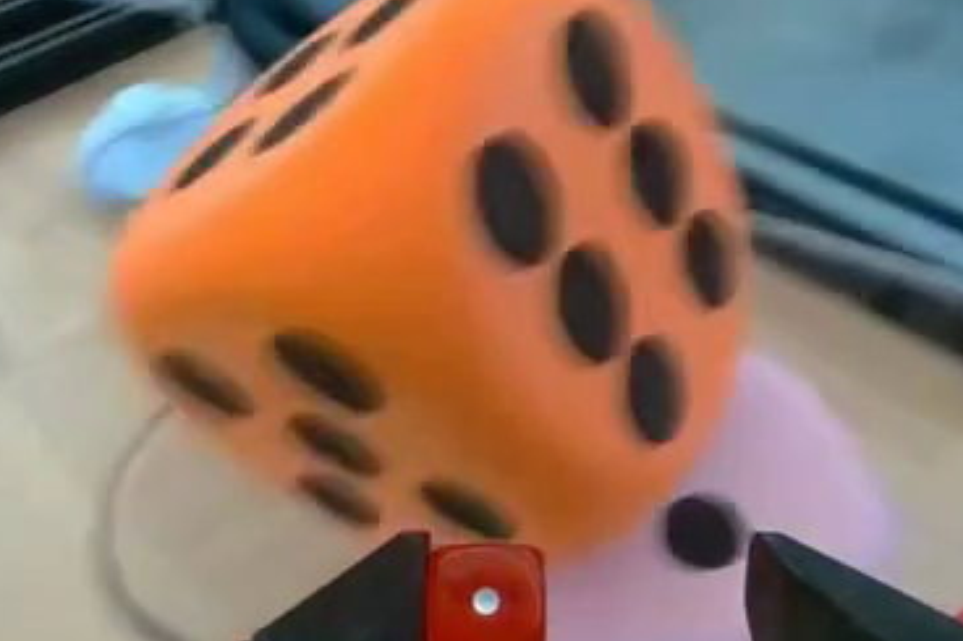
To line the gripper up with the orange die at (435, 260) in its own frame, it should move 2 cm to the left and 4 cm up.
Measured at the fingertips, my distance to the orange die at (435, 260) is 4 cm.
